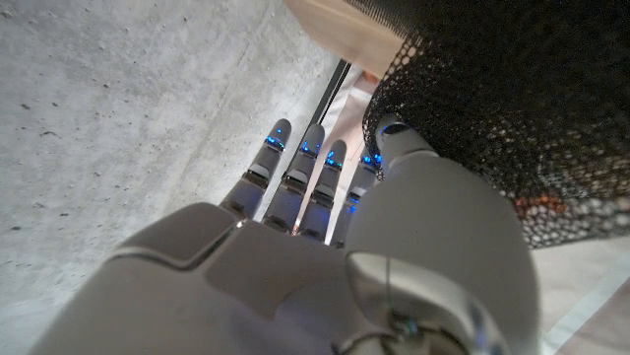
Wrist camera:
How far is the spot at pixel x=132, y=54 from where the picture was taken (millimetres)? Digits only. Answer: 354
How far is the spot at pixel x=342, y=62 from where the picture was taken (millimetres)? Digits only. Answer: 567
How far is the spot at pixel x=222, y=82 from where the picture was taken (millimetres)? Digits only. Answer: 479
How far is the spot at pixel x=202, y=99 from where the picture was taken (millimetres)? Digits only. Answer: 469
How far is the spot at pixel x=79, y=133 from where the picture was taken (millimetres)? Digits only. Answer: 365
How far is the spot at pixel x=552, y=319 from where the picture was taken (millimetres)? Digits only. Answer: 328
